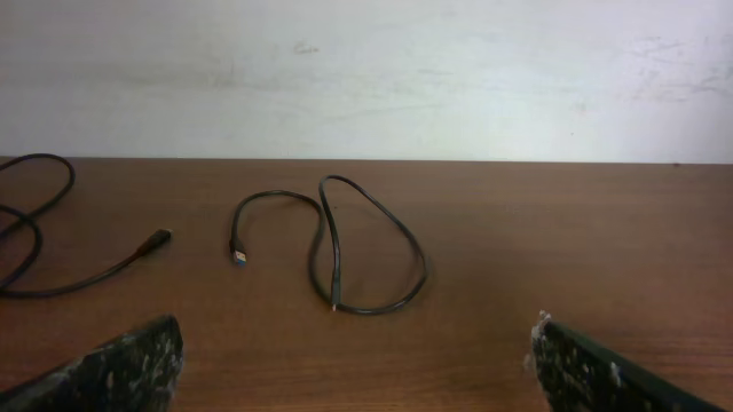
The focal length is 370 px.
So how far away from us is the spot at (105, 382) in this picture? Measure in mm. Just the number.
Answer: 66
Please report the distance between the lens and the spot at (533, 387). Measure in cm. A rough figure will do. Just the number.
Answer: 28
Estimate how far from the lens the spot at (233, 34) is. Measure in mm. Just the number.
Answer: 532
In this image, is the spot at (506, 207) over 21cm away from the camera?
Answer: Yes
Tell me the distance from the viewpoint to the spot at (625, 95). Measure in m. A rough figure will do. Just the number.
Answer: 0.61
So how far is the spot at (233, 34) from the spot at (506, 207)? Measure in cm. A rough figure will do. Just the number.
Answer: 46
